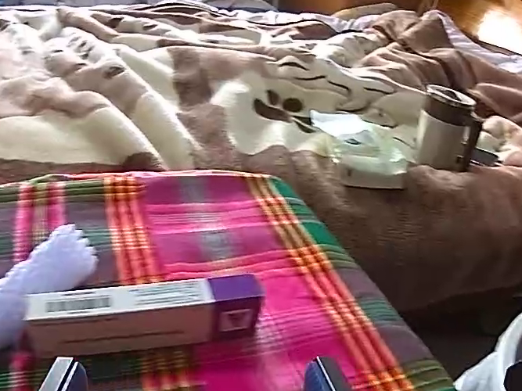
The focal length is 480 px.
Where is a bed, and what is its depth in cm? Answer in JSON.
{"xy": [127, 85], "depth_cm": 73.4}
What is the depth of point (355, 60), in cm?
114.6
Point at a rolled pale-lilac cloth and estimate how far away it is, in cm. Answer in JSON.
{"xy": [21, 304], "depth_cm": 26.0}
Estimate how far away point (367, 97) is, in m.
0.82
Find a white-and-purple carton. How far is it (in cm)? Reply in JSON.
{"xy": [142, 320], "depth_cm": 25.6}
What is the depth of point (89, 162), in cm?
57.8
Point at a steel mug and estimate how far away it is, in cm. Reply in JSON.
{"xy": [444, 128], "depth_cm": 66.8}
